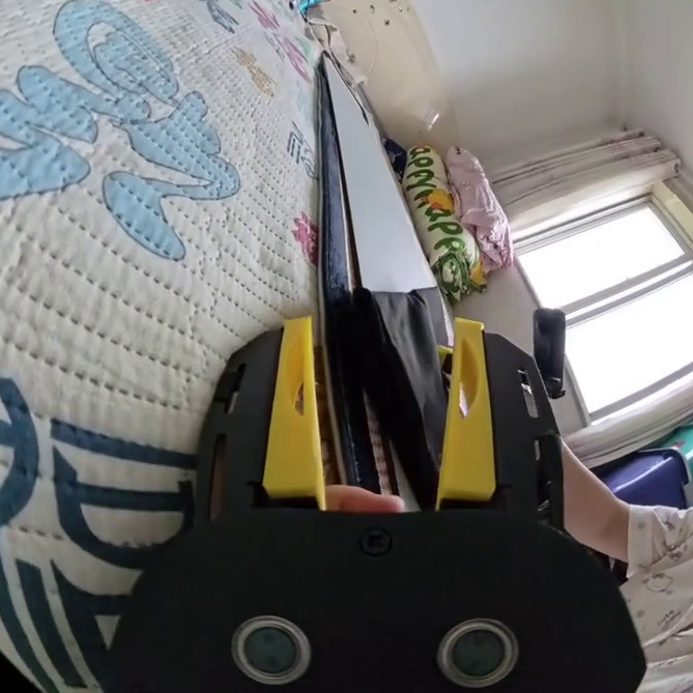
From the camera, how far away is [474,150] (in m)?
2.03

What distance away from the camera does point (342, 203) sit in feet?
1.03

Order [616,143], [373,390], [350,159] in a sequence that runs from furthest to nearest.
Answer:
[616,143] → [350,159] → [373,390]

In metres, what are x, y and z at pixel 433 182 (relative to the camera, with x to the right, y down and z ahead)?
(0.529, -1.019, 1.579)

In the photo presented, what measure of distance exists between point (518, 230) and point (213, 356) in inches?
89.85

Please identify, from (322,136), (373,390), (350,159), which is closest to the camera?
(373,390)

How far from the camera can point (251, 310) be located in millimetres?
144

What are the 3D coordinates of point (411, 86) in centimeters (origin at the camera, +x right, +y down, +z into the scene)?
(42.0, -186.9, 153.4)

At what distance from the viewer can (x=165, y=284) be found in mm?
99

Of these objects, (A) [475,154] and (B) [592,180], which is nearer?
(B) [592,180]

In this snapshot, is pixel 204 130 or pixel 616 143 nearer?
pixel 204 130

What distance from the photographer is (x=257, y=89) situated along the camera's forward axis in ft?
0.67

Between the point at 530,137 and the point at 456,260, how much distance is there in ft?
5.72

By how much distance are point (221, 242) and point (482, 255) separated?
1.84m

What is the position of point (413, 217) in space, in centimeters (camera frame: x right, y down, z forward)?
(39.0, -76.4, 158.1)

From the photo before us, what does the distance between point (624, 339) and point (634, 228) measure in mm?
1040

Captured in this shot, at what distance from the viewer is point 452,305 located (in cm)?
191.5

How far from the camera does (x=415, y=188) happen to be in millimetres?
1609

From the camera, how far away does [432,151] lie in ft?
5.59

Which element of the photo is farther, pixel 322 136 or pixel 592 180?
pixel 592 180

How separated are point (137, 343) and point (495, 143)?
2.91 m

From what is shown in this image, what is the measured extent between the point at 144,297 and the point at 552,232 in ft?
8.70

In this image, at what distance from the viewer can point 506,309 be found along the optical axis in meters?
1.72
